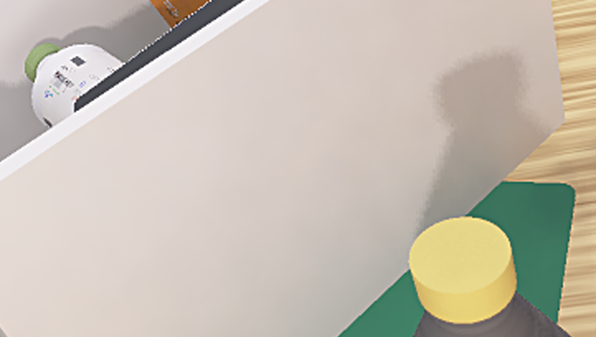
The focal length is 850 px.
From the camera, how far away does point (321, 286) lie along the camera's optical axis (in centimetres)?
49.6

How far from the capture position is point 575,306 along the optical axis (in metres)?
0.491

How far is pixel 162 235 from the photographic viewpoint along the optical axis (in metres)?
0.407

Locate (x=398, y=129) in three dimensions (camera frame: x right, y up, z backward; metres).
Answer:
(0.058, 0.023, -0.492)

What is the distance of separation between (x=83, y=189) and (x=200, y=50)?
0.262ft

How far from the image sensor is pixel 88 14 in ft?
2.010

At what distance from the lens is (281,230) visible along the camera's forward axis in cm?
45.8

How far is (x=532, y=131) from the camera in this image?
1.922 feet

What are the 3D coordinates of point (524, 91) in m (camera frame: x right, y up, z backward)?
(0.151, 0.051, -0.563)

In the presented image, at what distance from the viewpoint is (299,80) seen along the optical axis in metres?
0.428

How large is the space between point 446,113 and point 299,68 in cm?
12.9

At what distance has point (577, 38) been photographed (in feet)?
2.234

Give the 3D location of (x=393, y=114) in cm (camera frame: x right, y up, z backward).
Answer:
(5.5, 3.1, -48.5)

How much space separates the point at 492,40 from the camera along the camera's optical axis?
0.521 metres
